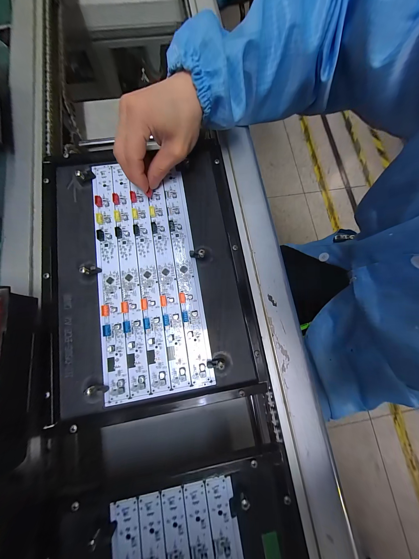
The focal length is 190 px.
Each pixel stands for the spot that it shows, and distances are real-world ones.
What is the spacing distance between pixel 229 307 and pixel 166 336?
0.270 feet

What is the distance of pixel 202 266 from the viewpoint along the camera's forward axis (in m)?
0.24

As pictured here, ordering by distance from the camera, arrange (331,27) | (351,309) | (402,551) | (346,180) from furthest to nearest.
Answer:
(346,180) → (402,551) → (351,309) → (331,27)

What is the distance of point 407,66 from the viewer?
0.19m

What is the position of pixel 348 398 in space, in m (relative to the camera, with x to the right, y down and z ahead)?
(0.280, 0.239, 0.381)

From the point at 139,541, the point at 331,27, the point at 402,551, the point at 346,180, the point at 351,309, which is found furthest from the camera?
the point at 346,180

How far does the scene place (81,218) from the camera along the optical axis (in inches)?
9.60

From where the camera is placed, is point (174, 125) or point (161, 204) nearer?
point (174, 125)

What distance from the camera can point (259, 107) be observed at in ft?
0.80

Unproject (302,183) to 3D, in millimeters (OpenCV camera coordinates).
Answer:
(558, -578, 1134)

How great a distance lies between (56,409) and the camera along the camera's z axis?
0.20 meters

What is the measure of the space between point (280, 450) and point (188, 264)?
0.733 feet

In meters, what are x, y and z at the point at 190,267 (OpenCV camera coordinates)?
(-0.023, -0.015, 0.238)

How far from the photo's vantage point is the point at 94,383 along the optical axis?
8.08 inches

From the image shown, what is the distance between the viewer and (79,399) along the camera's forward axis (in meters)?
0.20

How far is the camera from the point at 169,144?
0.21 m

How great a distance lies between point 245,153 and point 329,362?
0.40 meters

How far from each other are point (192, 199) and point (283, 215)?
0.95m

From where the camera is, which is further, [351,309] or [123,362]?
[351,309]

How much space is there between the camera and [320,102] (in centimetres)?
27.2

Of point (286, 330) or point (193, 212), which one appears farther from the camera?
point (193, 212)

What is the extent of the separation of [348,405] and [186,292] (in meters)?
0.43

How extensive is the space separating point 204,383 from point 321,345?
0.28 metres
